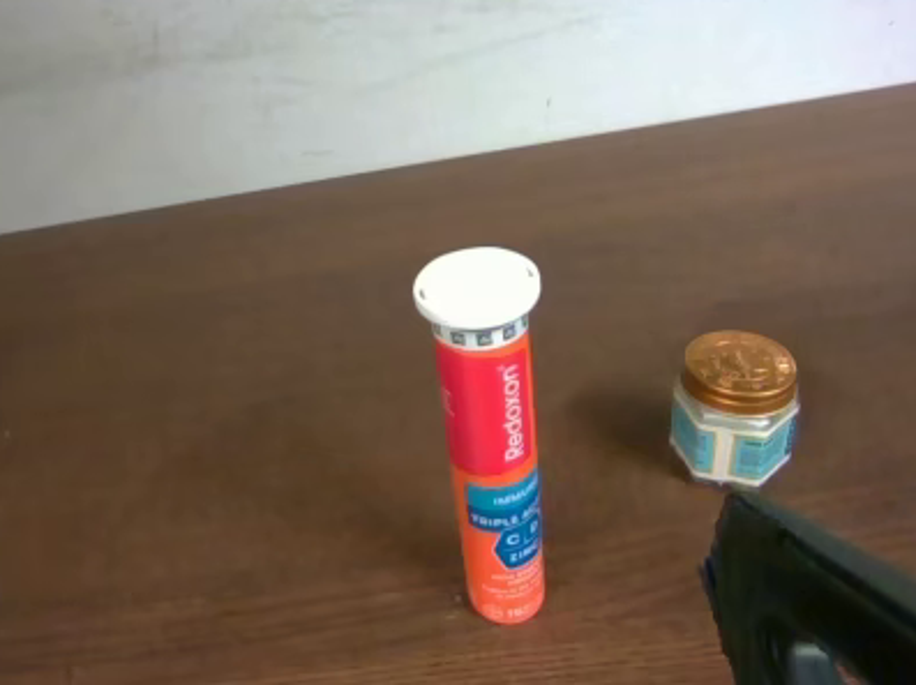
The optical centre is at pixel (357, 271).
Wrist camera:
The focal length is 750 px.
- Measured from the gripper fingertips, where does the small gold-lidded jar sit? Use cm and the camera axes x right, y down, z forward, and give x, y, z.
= 13.9, 1.1, 17.6
